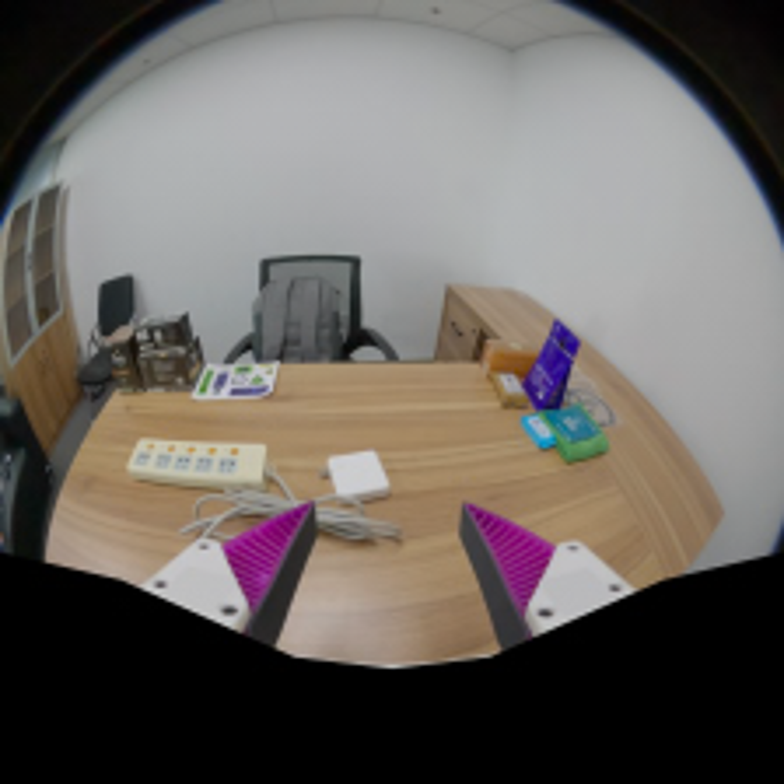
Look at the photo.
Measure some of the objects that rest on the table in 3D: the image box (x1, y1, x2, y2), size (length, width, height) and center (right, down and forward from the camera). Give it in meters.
- white square box: [329, 452, 388, 500]; [0.081, 0.080, 0.025]; [-0.051, 0.129, 0.446] m

